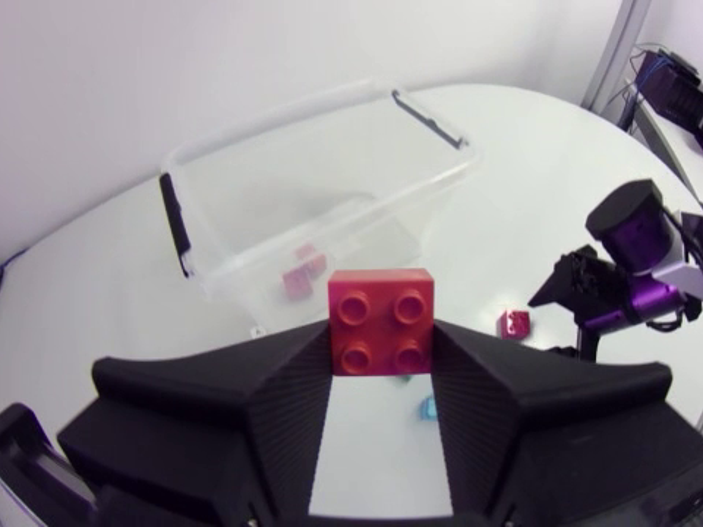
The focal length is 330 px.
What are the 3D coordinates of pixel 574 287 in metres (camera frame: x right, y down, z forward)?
(0.232, 0.030, 0.291)

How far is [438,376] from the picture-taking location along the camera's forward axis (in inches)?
3.54

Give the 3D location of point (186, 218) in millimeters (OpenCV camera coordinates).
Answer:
(-150, -38, 273)

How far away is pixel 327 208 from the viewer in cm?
47.3

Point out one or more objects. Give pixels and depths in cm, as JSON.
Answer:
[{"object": "red brick", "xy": [382, 318], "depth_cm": 9.7}]

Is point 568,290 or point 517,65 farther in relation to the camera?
point 517,65

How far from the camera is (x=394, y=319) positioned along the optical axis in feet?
0.319

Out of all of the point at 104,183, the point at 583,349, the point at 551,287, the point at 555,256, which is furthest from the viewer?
the point at 104,183

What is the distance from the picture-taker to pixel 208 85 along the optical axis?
18.44 inches

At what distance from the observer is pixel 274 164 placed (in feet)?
1.224

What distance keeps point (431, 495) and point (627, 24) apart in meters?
1.043

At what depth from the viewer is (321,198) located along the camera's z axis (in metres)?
0.451

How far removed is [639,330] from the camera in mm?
351

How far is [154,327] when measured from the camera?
381 millimetres

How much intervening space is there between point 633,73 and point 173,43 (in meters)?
1.639

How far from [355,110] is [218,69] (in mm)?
275

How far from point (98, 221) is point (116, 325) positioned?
0.764ft

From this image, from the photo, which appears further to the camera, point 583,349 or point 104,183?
point 104,183
